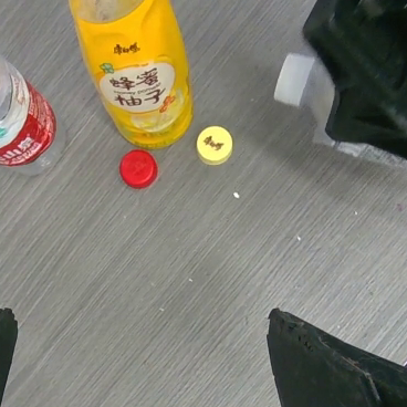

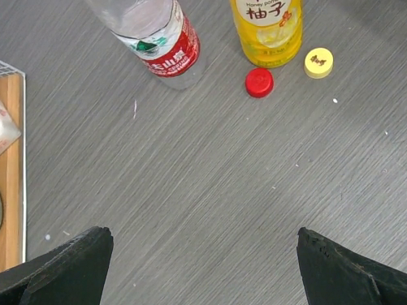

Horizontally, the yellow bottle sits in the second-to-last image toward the left.
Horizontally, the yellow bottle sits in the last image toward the right.
